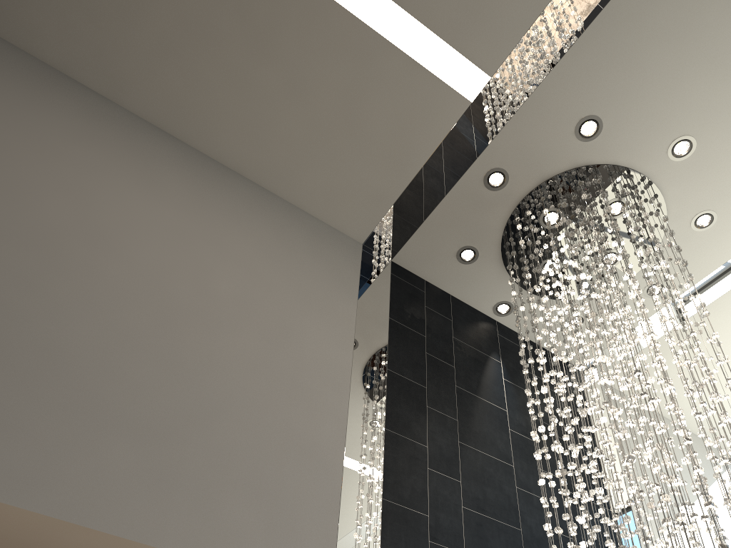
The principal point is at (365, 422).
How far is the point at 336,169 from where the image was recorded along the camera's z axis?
15.5 ft

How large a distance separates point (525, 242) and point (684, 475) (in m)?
3.10

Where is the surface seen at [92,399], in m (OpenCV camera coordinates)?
(-1.39, -0.12, 3.13)

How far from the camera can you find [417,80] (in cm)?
418

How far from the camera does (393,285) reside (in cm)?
519

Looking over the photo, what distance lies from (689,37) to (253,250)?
3.14 metres

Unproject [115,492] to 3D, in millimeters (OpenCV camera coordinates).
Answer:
(-1199, 340, 2950)

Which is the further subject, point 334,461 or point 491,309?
point 491,309

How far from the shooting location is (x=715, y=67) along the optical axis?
4029 mm

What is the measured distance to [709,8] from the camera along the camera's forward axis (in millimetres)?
3773

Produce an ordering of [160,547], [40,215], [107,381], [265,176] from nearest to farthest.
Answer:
[160,547] < [107,381] < [40,215] < [265,176]

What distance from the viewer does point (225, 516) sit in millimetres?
3211

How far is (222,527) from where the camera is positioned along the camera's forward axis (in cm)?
317

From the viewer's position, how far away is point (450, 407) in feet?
15.6

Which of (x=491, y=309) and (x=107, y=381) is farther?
(x=491, y=309)

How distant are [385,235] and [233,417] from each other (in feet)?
7.91

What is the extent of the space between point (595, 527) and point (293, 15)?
361 centimetres

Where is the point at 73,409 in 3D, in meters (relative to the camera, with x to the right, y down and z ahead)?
(-1.45, -0.06, 3.05)

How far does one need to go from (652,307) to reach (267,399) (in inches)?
151

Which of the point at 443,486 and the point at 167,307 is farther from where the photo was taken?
the point at 443,486

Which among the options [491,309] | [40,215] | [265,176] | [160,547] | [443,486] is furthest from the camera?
[491,309]

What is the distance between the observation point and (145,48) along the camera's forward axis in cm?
411

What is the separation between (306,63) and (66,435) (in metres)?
2.93
